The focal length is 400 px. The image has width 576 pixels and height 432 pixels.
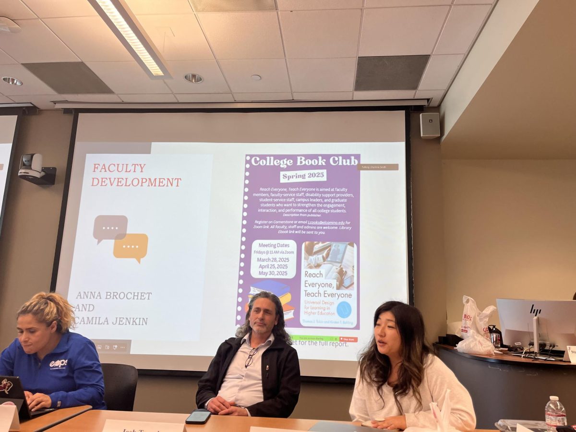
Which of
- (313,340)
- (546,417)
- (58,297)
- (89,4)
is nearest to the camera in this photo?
(546,417)

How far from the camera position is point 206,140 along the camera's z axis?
3748 mm

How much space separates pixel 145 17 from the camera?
106 inches

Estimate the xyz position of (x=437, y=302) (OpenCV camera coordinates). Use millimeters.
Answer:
(1259, 732, 3385)

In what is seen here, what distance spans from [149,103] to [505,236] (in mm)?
3636

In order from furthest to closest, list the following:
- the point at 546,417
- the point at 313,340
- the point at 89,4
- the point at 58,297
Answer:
the point at 313,340 > the point at 89,4 > the point at 58,297 > the point at 546,417

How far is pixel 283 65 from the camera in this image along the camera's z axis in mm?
3158

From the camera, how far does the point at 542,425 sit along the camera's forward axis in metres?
1.41

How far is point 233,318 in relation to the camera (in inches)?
134

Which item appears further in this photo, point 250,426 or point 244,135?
point 244,135

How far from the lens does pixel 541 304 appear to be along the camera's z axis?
2.52 m

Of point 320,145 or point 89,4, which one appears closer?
point 89,4

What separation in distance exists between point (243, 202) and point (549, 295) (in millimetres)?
2938

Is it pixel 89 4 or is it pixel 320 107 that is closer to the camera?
pixel 89 4

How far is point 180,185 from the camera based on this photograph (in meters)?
3.67

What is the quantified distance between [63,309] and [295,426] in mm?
1387

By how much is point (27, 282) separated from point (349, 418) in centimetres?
312

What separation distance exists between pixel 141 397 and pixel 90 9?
9.77 feet

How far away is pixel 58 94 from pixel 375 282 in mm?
3356

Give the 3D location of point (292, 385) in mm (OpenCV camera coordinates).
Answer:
(26, 961, 2270)

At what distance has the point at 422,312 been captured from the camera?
338cm

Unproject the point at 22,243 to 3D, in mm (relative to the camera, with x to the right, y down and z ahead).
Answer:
(-2526, 262, 3811)

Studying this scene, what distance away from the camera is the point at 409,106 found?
365 centimetres
